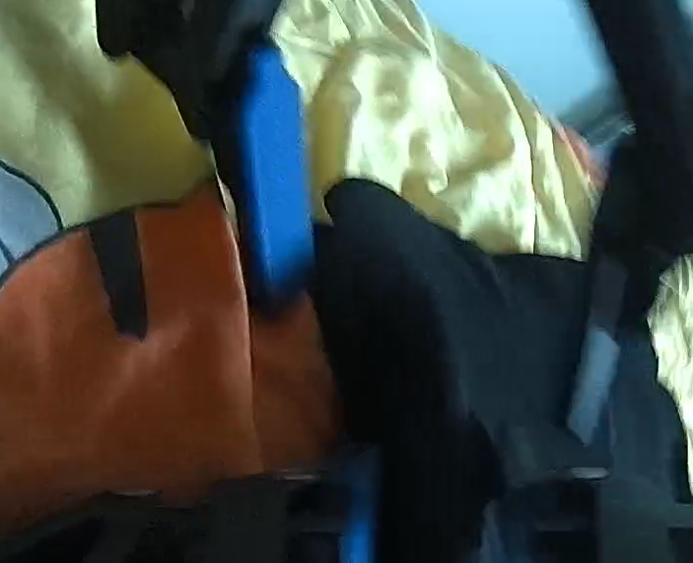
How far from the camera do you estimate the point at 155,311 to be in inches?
5.11

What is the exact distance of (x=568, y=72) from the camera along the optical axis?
99.7 centimetres

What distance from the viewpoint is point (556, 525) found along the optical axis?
0.303ft

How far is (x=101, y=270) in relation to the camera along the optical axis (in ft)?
0.42

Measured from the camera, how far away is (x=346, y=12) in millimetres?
288

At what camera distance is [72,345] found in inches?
4.65

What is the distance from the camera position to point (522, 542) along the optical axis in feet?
0.31

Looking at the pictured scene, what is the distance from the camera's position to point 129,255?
133 mm

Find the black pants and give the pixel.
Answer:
(417,317)

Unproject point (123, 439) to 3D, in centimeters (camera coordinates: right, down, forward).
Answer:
(-3.7, 2.6, 11.5)

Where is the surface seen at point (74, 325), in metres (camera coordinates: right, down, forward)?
(-0.047, 0.007, 0.120)
